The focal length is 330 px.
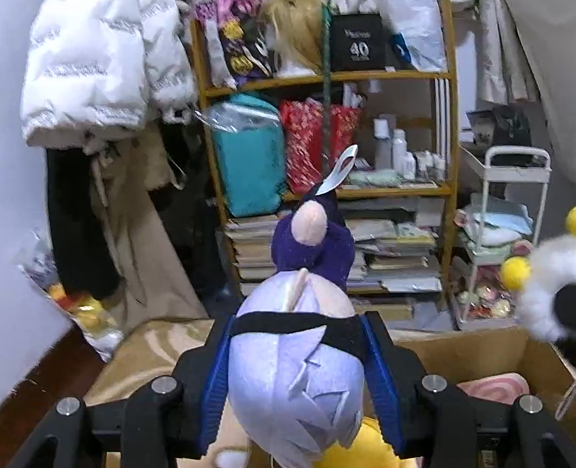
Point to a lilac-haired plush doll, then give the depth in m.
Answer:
(295, 370), 0.084 m

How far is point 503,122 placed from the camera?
643 millimetres

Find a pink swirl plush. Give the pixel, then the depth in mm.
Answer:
[493, 386], 239 mm

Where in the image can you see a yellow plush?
[358, 467]

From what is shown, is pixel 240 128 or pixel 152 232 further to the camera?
pixel 152 232

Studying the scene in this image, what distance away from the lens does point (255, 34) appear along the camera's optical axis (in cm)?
80.7

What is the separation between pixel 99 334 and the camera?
94.4 centimetres

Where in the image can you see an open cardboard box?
(533, 363)

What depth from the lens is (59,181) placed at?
0.735 meters

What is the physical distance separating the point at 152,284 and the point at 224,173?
1.411ft

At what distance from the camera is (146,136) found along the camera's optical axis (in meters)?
0.887

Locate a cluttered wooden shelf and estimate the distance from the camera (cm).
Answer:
[331, 142], 85.0 cm

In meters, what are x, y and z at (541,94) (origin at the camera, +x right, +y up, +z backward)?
(0.767, 0.429, -0.732)

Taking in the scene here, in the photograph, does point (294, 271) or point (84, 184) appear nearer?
point (294, 271)

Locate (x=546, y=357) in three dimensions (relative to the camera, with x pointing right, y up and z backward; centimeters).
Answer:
(22.2, -10.7, -20.9)

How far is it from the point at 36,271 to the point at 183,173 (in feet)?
1.852

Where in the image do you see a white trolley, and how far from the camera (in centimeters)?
[510, 218], 78.4 centimeters

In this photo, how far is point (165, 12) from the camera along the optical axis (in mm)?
665

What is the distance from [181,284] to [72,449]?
1.003m

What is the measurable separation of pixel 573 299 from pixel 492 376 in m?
0.199

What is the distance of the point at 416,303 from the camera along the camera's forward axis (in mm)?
1043

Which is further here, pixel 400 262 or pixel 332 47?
pixel 400 262

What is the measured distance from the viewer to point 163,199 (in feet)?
3.303
